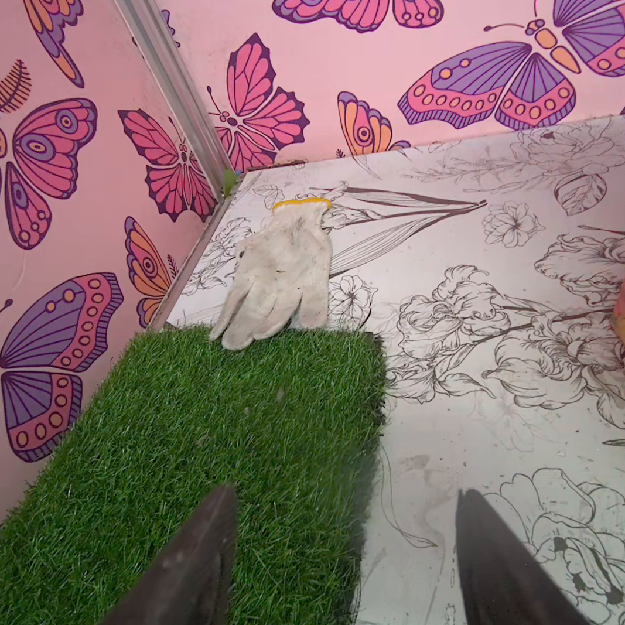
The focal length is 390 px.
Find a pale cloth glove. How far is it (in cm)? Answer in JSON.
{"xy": [281, 276], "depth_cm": 42.5}
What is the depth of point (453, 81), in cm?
48.9
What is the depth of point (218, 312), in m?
0.423
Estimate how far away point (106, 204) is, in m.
0.443
